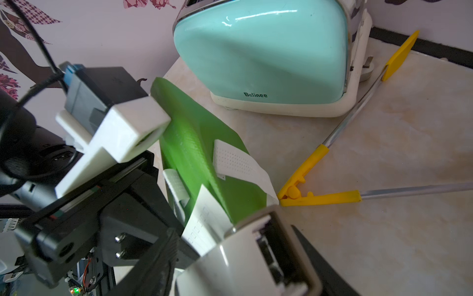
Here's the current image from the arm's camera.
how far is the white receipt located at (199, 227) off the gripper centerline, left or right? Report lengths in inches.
left: 0.9 in
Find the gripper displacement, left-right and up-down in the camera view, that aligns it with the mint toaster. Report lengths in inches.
right: 2.0 in, then up: 3.4 in
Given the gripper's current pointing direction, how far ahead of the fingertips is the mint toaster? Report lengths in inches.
around 6.4 in
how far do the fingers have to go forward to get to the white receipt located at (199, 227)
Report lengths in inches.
around 0.6 in
